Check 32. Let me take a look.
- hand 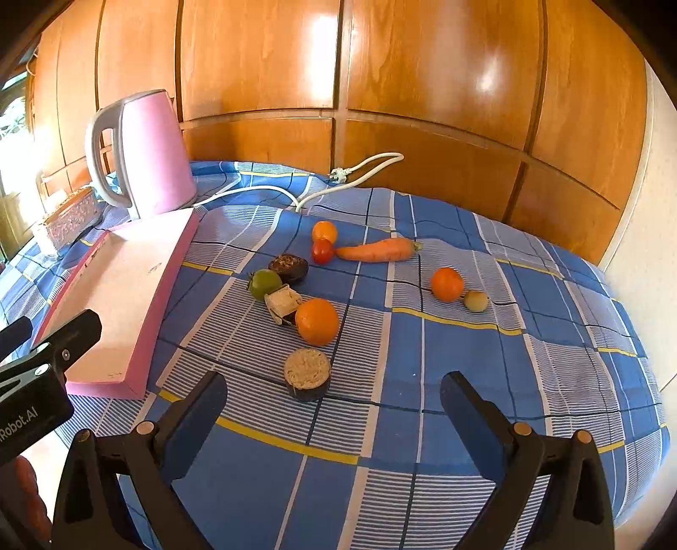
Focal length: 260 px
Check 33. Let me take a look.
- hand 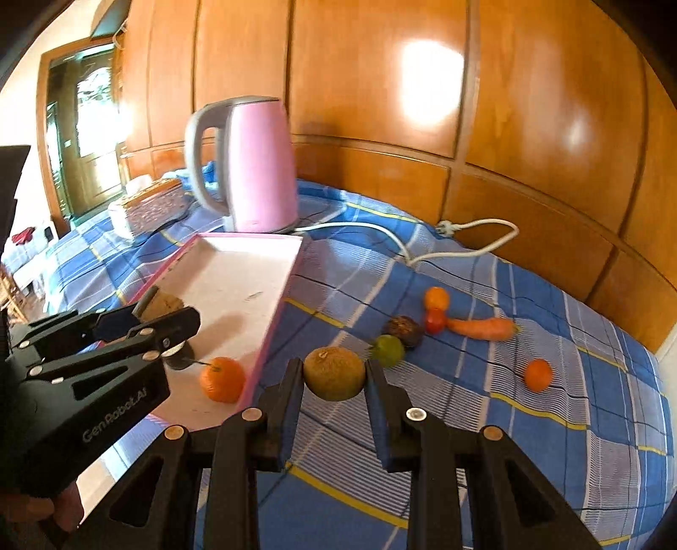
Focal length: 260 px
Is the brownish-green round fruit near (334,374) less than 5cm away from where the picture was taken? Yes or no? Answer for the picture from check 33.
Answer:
No
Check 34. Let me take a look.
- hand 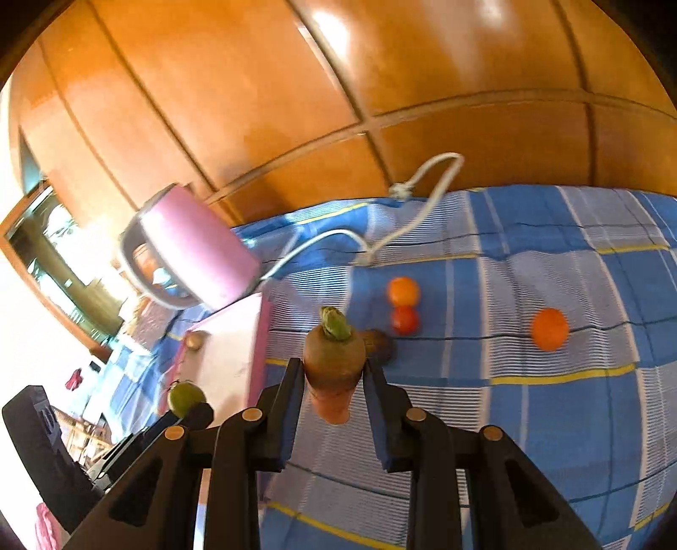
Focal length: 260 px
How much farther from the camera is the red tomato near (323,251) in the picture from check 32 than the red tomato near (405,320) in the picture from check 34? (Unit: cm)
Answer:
4.6
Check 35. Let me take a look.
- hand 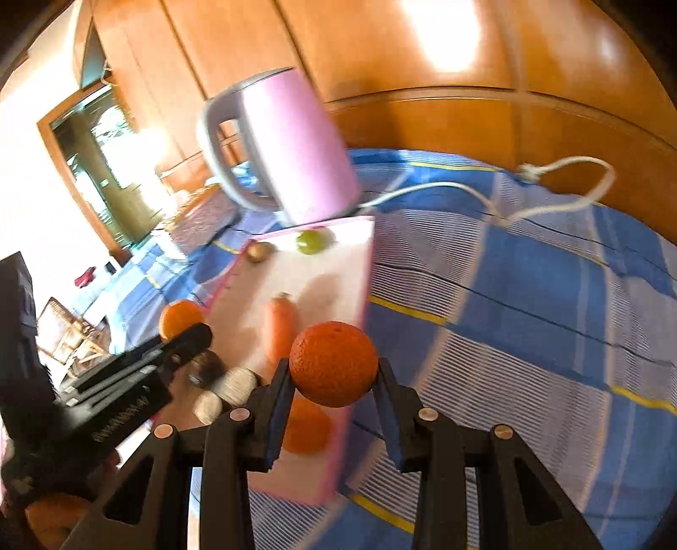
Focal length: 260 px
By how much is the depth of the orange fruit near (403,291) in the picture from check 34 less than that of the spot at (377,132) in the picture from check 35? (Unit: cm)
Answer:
14.3
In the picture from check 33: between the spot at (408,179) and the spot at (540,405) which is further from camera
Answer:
spot at (408,179)
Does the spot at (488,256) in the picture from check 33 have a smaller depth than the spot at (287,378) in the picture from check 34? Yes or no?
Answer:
No
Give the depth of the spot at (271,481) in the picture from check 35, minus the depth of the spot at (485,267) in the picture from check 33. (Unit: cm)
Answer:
-24.4
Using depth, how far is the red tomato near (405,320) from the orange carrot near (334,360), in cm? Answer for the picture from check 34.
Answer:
16.4
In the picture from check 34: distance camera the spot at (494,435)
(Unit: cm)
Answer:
6.1
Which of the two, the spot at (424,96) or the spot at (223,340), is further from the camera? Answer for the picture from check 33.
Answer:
spot at (424,96)
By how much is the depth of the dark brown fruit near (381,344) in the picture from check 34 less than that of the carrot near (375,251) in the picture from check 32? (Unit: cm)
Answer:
6.5
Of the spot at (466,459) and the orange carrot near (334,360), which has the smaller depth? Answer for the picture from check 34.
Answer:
spot at (466,459)
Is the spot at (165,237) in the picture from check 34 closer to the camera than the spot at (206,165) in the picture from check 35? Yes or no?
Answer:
Yes
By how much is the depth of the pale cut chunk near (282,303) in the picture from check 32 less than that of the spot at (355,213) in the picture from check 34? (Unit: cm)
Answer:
22.5
